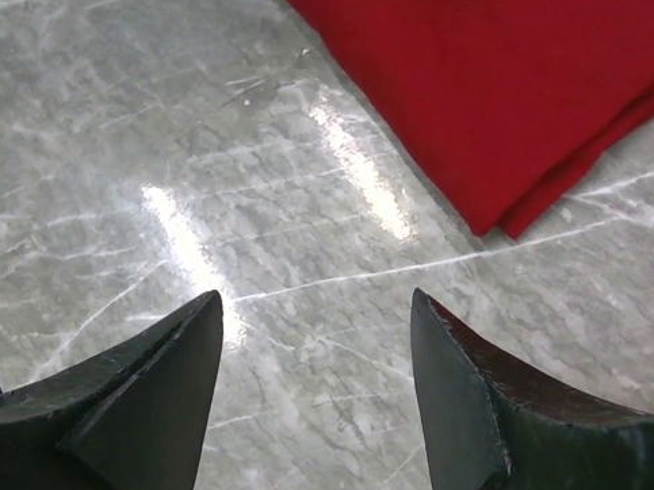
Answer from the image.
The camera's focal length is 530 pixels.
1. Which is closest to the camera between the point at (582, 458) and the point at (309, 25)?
The point at (582, 458)
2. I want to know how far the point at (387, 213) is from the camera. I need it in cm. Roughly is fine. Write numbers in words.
Thirty-five centimetres
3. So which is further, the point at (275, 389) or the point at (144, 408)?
The point at (275, 389)
